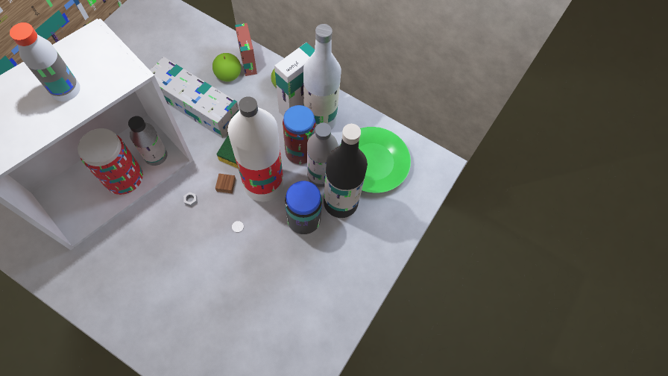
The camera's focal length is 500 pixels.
The bottle at pixel (x=256, y=151) — depth? [cm] -> roughly 87.2 cm
Range to the block at pixel (x=225, y=183)? [cm] -> roughly 107.7 cm
How far is the point at (x=265, y=118) from where the picture was taken? [cm] -> roughly 85.5 cm
Compute the norm of the vector from the block at pixel (x=225, y=183) to the bottle at pixel (x=256, y=151). [cm] -> roughly 23.3 cm
Is the point at (x=417, y=295) in front of the jar at pixel (x=303, y=207), as seen from the camera? -> nope
Which of these two is further from the camera: the point at (x=35, y=64), the point at (x=629, y=59)? -> the point at (x=629, y=59)
